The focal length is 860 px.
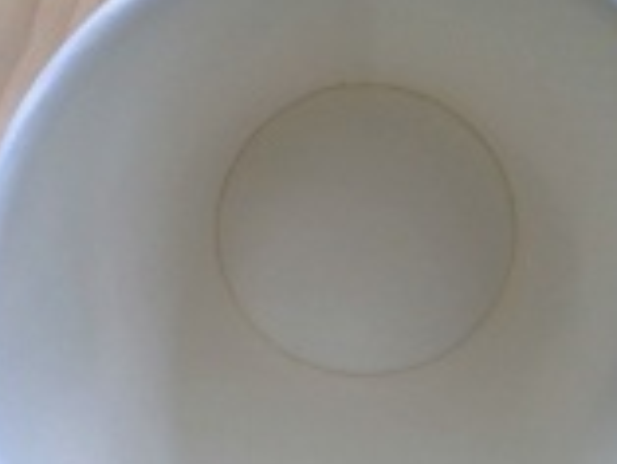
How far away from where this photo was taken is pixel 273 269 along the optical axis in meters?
0.121

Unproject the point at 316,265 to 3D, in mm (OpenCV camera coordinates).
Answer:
(1, 5, 121)

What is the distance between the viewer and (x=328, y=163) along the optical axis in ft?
0.378

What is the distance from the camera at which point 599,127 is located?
0.087 m

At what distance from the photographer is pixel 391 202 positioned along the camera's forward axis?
0.382ft

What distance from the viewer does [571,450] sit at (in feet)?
0.303

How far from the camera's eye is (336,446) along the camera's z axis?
10.8 cm

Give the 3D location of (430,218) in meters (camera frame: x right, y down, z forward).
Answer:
(0.016, -0.002, 0.116)

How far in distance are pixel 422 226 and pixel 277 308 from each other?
0.94 inches

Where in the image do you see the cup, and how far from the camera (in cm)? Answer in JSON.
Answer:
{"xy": [367, 320], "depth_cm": 12.3}

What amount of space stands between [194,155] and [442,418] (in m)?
0.046

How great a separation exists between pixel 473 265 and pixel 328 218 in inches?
0.81

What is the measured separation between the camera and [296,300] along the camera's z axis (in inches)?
4.84

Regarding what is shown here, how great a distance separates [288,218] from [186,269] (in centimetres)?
1.8

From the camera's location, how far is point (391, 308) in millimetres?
123
